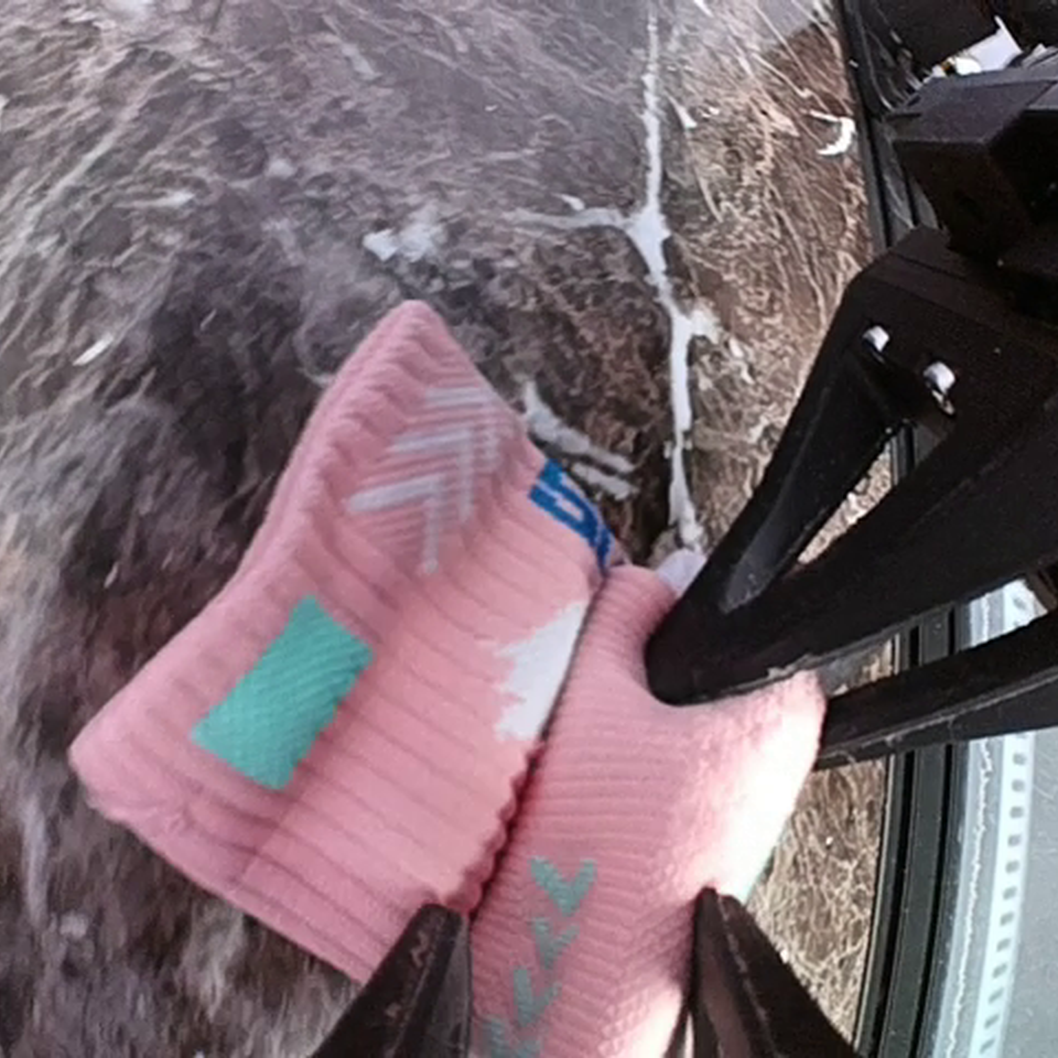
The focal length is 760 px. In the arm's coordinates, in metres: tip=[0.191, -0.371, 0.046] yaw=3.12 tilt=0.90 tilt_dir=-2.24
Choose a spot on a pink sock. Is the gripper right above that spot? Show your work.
Pink sock: pixel (655, 803)
Going straight down, the gripper lands at: (578, 926)
Offset right in the image ≈ 0.009 m
Offset up in the image ≈ 0.016 m
Image right, in the arm's axes = (cos(yaw), sin(yaw)) = (cos(3.12), sin(3.12)) = (-1.000, 0.022)
Image up, in the arm's axes = (-sin(yaw), cos(yaw)) = (-0.022, -1.000)
Move = offset right × image right + offset up × image up = 0.009 × (-1.000, 0.022) + 0.016 × (-0.022, -1.000) = (-0.009, -0.016) m
Target = tip + move = (0.191, -0.371) + (-0.009, -0.016) = (0.182, -0.387) m
Distance to move = √((-0.009)² + (-0.016)²) = 0.018 m
Lined up (within 0.02 m)? 0.018 < 0.02, so yes
